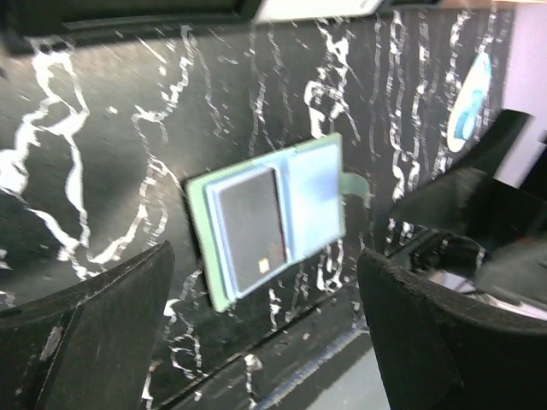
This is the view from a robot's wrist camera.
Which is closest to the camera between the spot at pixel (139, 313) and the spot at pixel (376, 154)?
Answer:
the spot at pixel (139, 313)
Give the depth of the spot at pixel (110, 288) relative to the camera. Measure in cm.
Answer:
9.0cm
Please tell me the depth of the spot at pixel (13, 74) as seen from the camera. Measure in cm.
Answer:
15.1cm
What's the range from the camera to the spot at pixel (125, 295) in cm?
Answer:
9.8cm
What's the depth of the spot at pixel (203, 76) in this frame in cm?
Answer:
21.3cm
